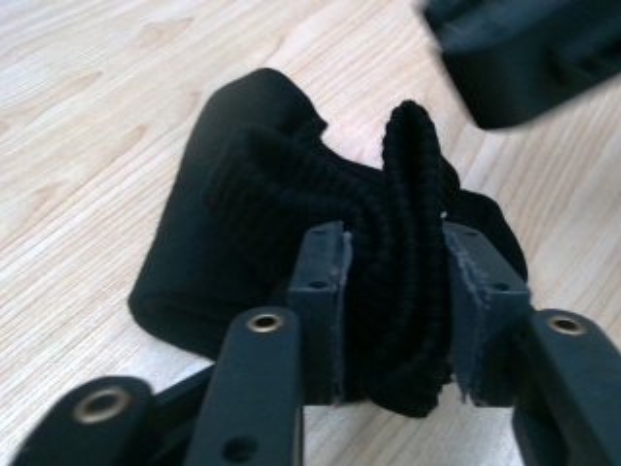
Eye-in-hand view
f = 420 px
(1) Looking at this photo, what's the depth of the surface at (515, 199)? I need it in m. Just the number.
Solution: 0.166
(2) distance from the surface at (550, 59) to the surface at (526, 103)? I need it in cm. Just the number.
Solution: 0.8
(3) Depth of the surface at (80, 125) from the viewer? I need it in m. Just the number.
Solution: 0.218
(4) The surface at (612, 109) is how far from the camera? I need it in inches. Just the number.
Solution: 7.5
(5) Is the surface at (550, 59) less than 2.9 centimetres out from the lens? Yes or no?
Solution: no
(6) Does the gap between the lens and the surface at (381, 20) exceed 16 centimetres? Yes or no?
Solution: yes
